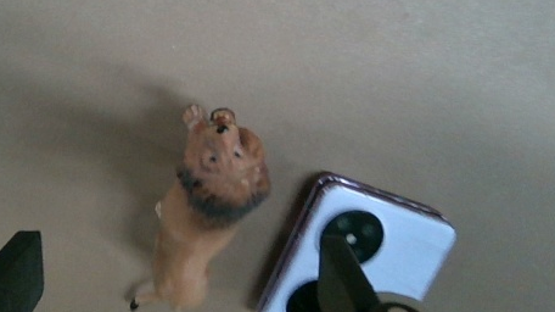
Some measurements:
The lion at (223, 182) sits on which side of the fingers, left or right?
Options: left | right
right
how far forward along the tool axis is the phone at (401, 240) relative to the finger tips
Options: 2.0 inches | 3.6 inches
2.0 inches
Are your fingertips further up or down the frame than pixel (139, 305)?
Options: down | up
up
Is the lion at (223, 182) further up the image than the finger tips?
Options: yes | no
yes
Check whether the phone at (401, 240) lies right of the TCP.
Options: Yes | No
Yes
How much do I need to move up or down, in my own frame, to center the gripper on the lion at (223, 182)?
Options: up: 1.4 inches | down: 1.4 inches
up: 1.4 inches
